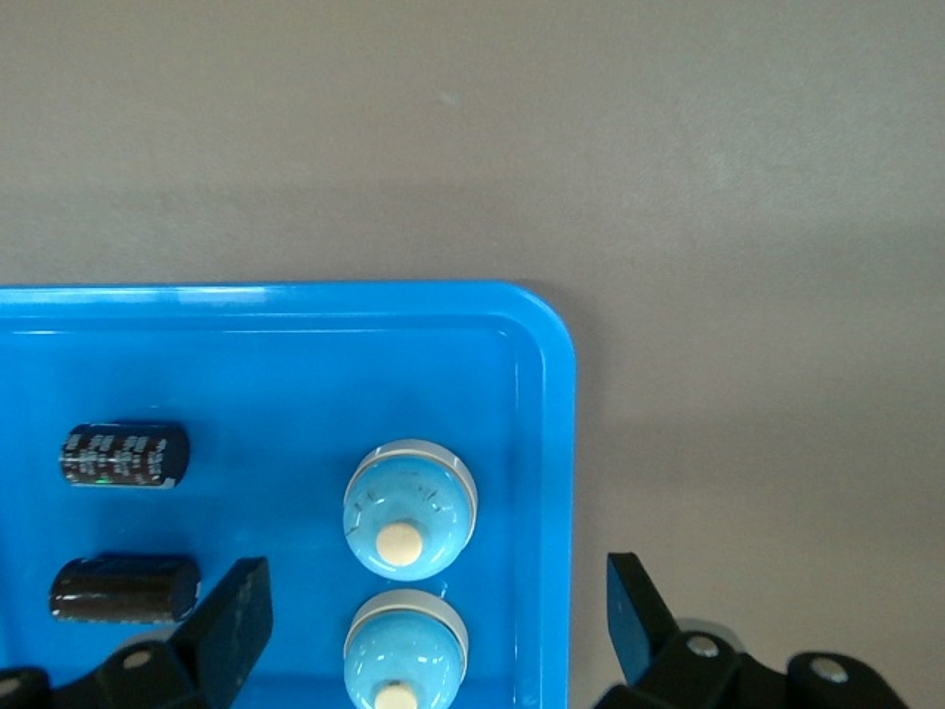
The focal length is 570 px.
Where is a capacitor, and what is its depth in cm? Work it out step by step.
Position in the image: (126, 455)
Edge pixels: (123, 486), (125, 422)
Apparent size = sqrt((125 - 123)**2 + (486 - 422)**2) = 64 px
Actual size ~ 3.0 cm
Depth = focal length * actual size / apparent size = 570 * 3.0 / 64 = 26.7 cm
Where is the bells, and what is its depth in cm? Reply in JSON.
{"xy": [405, 652], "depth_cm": 26.9}
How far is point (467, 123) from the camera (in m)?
0.251
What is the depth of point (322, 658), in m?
0.307
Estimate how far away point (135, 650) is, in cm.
10.4
